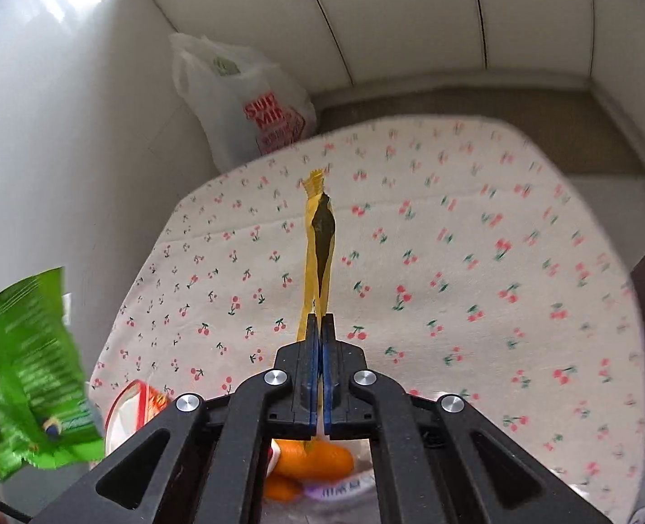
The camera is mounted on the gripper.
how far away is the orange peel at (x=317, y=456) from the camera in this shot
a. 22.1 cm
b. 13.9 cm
b. 13.9 cm
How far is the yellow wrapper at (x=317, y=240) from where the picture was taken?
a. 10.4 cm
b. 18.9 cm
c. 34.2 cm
a. 10.4 cm
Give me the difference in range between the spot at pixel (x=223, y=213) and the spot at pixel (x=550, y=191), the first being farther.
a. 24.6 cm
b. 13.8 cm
b. 13.8 cm
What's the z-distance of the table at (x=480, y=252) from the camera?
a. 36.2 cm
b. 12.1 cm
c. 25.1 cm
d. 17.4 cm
d. 17.4 cm
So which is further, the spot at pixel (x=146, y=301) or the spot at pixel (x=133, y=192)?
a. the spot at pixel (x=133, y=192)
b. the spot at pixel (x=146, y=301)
a. the spot at pixel (x=133, y=192)
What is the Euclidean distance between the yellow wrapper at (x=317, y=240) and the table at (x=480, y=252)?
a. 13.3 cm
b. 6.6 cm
a. 13.3 cm
